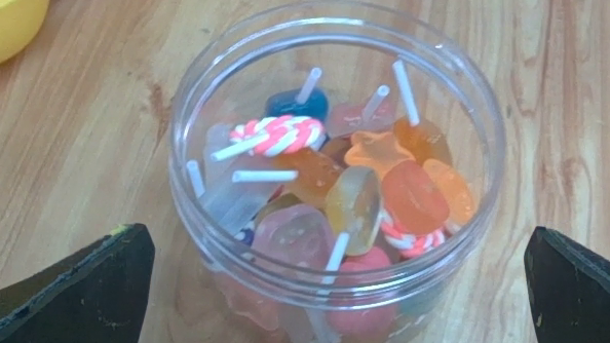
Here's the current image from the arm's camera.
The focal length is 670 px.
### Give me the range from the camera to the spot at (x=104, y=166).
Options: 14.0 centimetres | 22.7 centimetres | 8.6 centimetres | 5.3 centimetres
22.7 centimetres

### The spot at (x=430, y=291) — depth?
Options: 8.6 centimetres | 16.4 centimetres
16.4 centimetres

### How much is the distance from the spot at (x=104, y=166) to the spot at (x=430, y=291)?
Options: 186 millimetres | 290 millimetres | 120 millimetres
120 millimetres

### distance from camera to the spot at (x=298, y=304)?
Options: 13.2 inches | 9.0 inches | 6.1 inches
6.1 inches

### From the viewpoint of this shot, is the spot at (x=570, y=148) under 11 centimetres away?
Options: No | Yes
No

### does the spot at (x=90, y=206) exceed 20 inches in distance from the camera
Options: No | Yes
No

